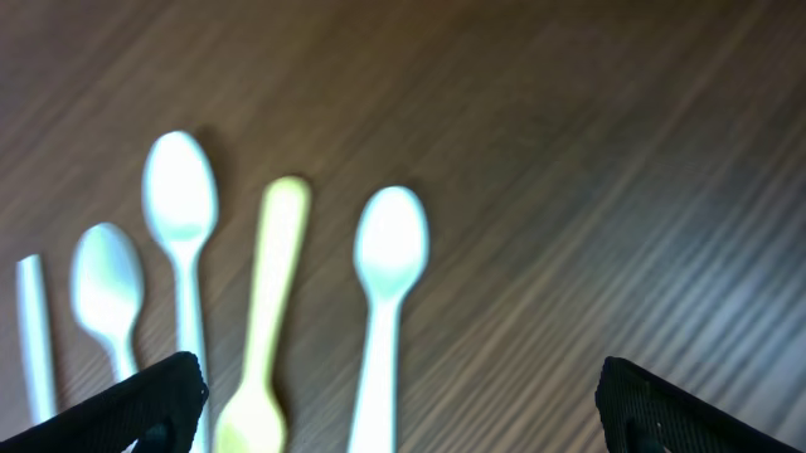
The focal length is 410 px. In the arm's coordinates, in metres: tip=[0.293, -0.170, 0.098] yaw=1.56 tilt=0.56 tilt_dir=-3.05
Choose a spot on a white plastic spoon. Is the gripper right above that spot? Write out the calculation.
White plastic spoon: at (391, 257)
Where the gripper would land: (413, 322)
Gap right in the image ≈ -0.010 m
Gap up in the image ≈ 0.033 m
Image right, in the arm's axes = (cos(yaw), sin(yaw)) = (cos(1.56), sin(1.56)) = (0.011, 1.000)
Image up, in the arm's axes = (-sin(yaw), cos(yaw)) = (-1.000, 0.011)
Move = gap right · image right + gap up · image up = -0.010 · (0.011, 1.000) + 0.033 · (-1.000, 0.011) = (-0.033, -0.010) m
Goal = tip + move = (0.293, -0.170) + (-0.033, -0.010) = (0.260, -0.180) m
Length of the move = √((-0.033)² + (-0.010)²) = 0.034 m
Lined up (within 0.02 m)? 0.034 ≥ 0.02, so no
